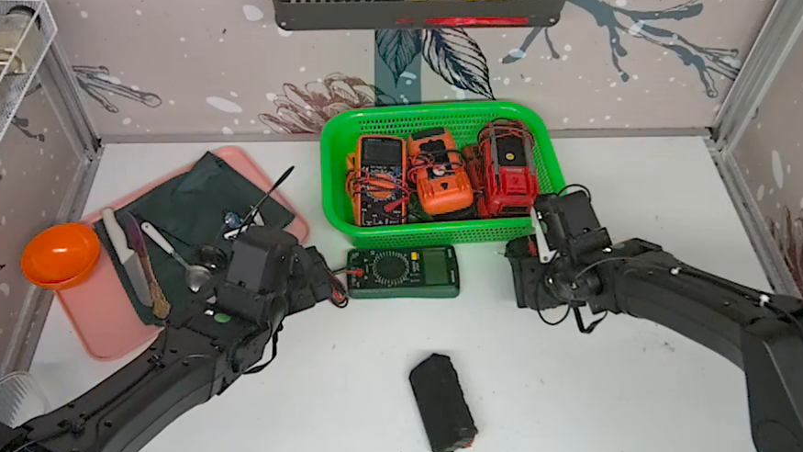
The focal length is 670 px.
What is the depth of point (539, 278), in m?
0.877
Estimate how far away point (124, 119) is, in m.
1.250
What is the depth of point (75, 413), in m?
0.485
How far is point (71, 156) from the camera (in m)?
1.255
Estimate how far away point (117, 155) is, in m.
1.230
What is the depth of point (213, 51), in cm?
114.4
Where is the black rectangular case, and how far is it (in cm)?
(449, 422), 87.0 cm
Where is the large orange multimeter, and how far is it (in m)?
(442, 182), 1.047 m
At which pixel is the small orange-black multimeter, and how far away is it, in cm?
(377, 167), 106.8 cm
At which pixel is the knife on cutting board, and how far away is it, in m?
(128, 240), 1.082 m
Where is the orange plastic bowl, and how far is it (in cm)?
(61, 254), 101.5 cm
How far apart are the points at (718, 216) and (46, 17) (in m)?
1.096
